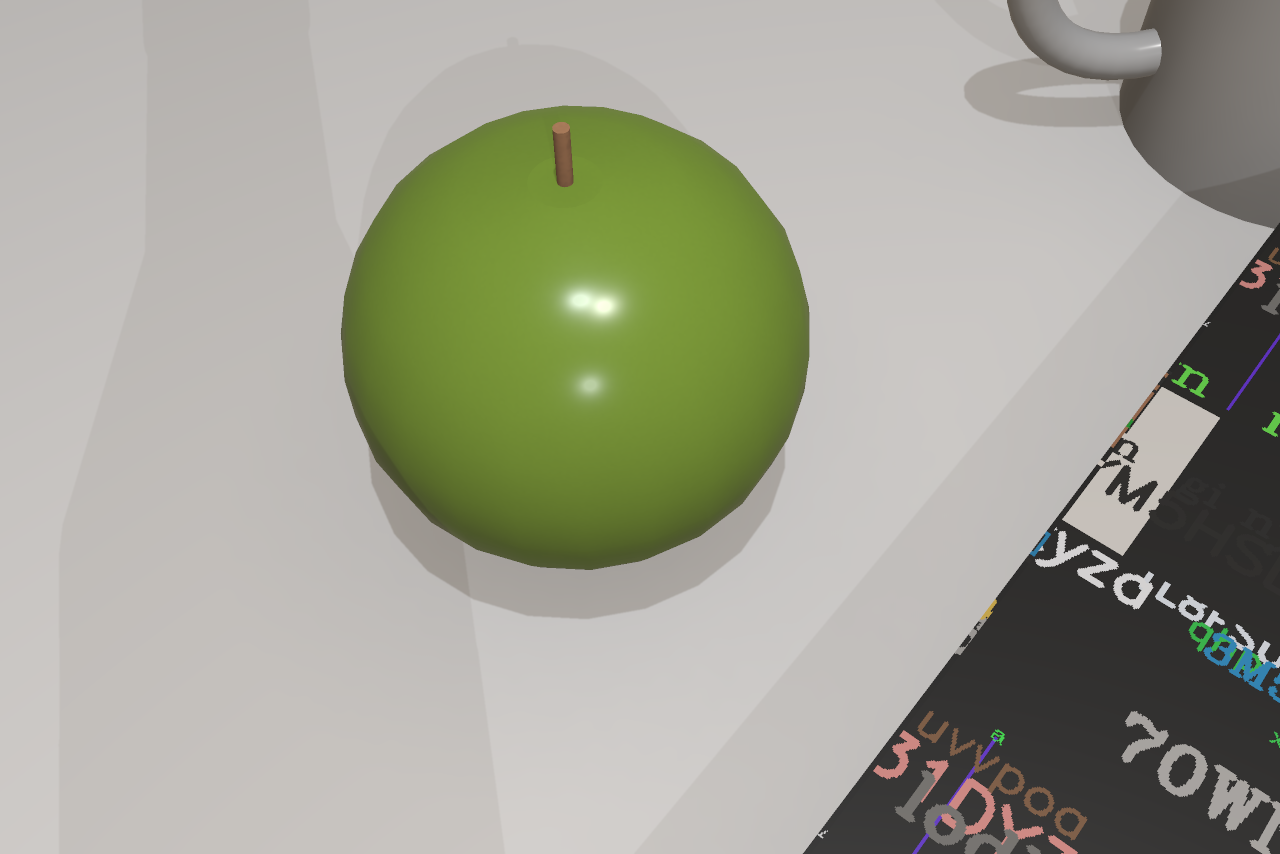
how far is it the surface at <1038, 591> to the surface at <789, 143>
=> 13.7 cm
Work out whether the surface at <165, 93> or the surface at <856, 350> is the more distant one.
=> the surface at <165, 93>
i need the depth for the surface at <944, 648>
=> 22.9 cm
camera to the surface at <1093, 704> distance pls
=> 19.6 cm
For the surface at <789, 143> and the surface at <536, 702>, whose distance to the camera is larger?
=> the surface at <789, 143>
i need the depth for the surface at <1038, 591>
=> 20.8 cm
distance from the surface at <1093, 704> to the surface at <165, 93>?
=> 25.1 cm
